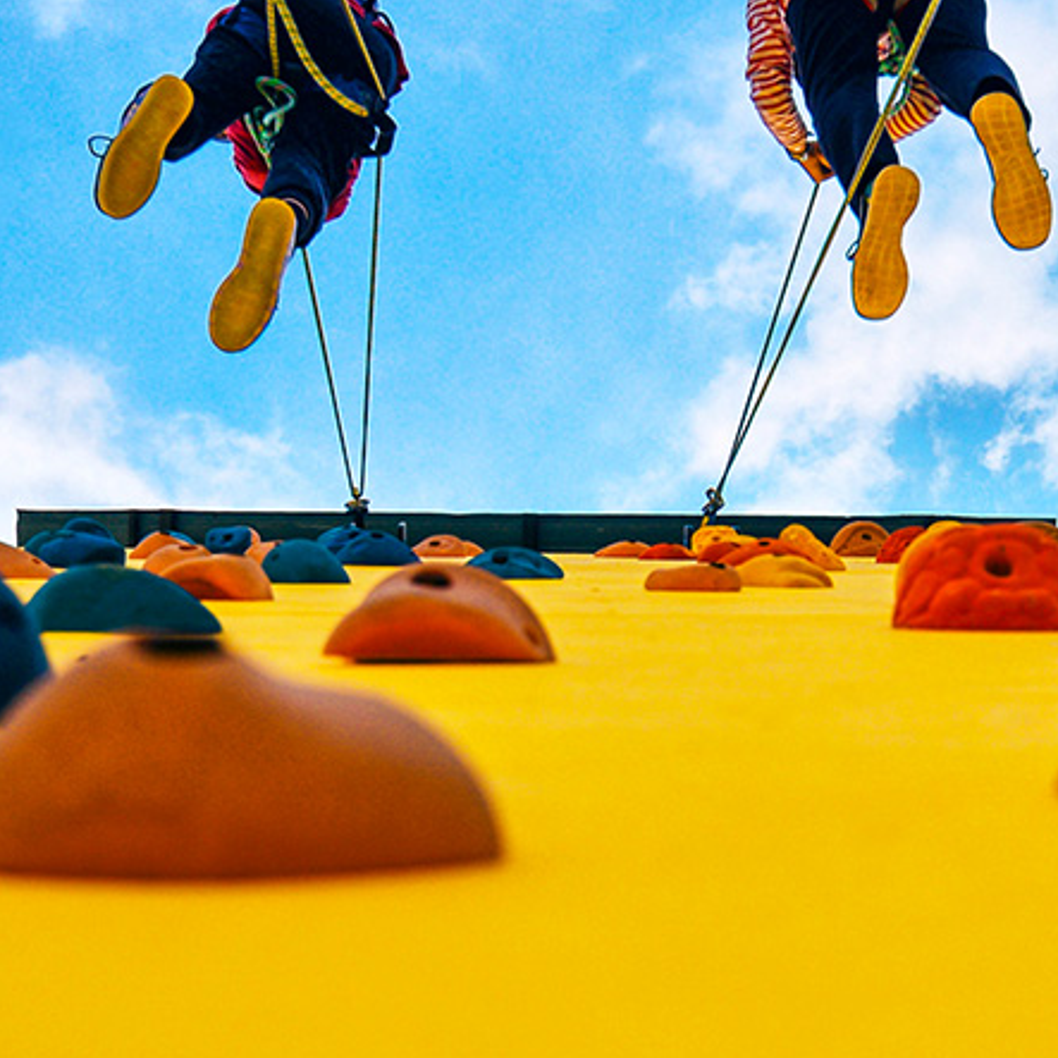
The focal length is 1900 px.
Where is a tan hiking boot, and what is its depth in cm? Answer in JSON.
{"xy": [1013, 170], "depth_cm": 278.7}
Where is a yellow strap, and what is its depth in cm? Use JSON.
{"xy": [292, 27], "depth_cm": 309.0}
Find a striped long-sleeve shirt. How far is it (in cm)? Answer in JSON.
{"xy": [779, 34], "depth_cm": 357.0}
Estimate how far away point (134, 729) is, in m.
0.997
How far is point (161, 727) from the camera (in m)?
0.997
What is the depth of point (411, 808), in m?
1.009
